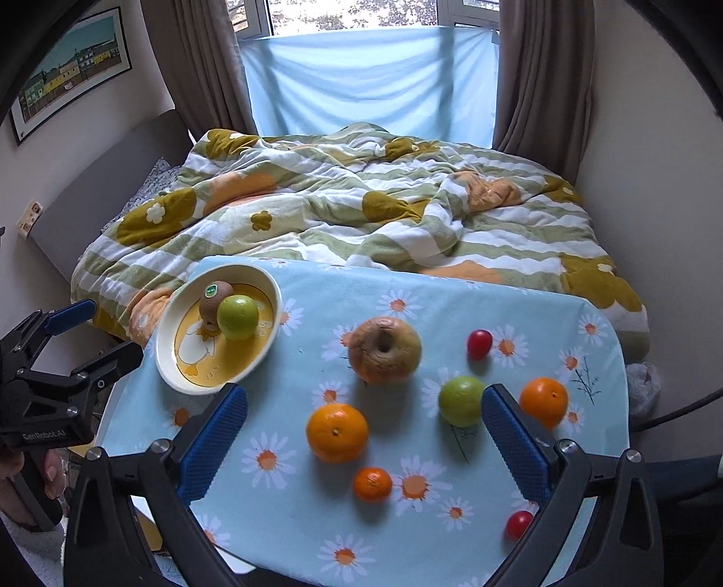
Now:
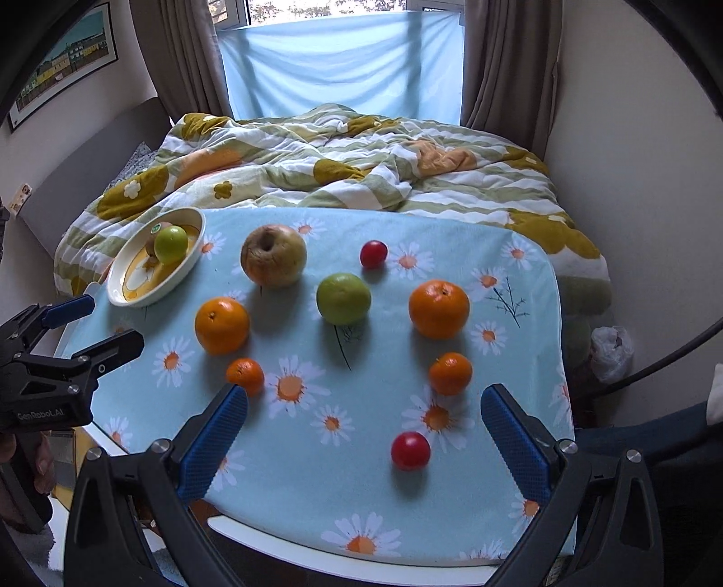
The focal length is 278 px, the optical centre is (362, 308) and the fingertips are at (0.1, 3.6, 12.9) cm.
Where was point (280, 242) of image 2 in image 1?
[402, 346]
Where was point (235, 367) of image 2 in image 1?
[365, 479]
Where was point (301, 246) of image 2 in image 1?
[419, 346]
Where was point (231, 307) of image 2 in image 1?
[346, 414]
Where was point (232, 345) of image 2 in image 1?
[353, 454]
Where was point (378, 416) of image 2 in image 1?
[494, 500]
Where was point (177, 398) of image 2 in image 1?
[283, 502]
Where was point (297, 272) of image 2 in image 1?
[414, 372]
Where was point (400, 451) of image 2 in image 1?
[513, 527]
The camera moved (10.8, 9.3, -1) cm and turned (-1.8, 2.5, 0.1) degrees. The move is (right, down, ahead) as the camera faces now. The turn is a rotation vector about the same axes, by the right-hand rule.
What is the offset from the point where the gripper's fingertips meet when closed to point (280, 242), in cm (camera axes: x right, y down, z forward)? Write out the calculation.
Same point in image 1: (402, 346)
Lens distortion: small
Without the rotation = (402, 346) rotated by (1.8, -2.5, -0.1) degrees = (390, 337)
Parallax in x = 390 - 280 = 110 px
Pixels from centre = 390 - 362 = 28 px
Depth = (focal length * move right - pixels from centre * move ahead) / parallax = (278 * 10.8 - 28 * (-1)) / 110 = (3002.4 - (-28)) / 110 = 3030.4 / 110 = 27.5 cm
Right of the camera ≈ -8.5 cm
Down from the camera ≈ -6.9 cm
From the fingertips = (right, down, depth) - fingertips = (-8.5, -6.9, 27.5) - (0.1, 3.6, 12.9) = (-8.6, -10.5, 14.6) cm
Is that point where the fingertips would close? no
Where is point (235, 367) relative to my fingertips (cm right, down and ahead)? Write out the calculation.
Same point in image 1: (365, 479)
Lens distortion: too large to triangulate
Depth by eye ≈ 22.6 cm
Right of the camera ≈ -11.3 cm
Down from the camera ≈ 5.2 cm
From the fingertips = (right, down, depth) - fingertips = (-11.3, 5.2, 22.6) - (0.1, 3.6, 12.9) = (-11.4, 1.6, 9.7) cm
Is that point where the fingertips would close? no
